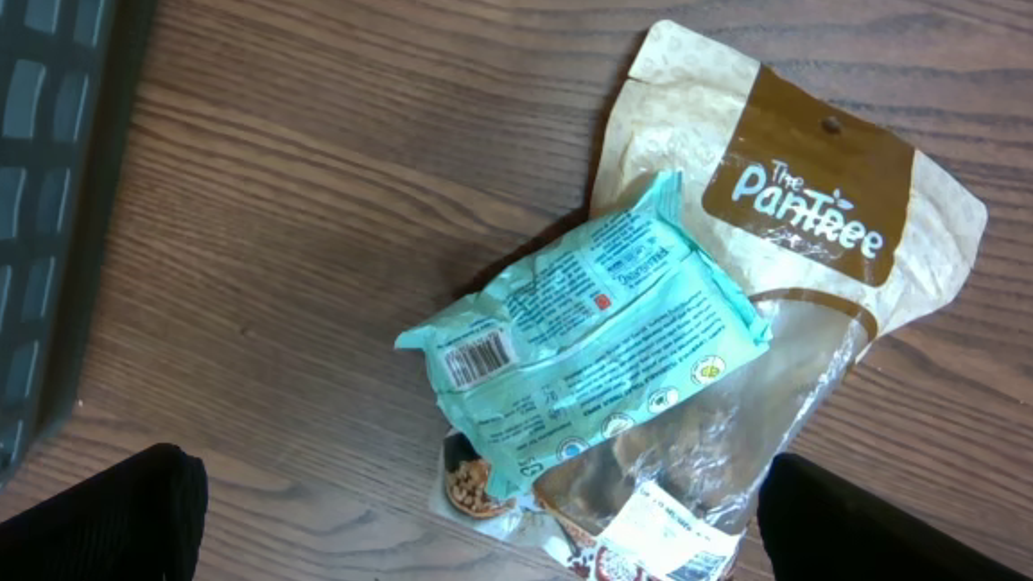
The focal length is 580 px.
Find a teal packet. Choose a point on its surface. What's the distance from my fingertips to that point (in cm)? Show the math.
Where the fingertips would meet: pixel (469, 480), depth ~ 9.5 cm
Teal packet: pixel (610, 325), depth ~ 21.4 cm
Ahead = object depth - fingertip depth = 21.4 - 9.5 = 11.9 cm
Right of the fingertips ~ 5.1 cm
Down from the fingertips ~ -1.5 cm
Distance = sqrt(ahead**2 + right**2 + down**2) = sqrt(11.9**2 + 5.1**2 + (-1.5)**2) = 13.0 cm
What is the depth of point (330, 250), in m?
0.267
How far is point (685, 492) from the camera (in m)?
0.220
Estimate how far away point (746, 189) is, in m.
0.210
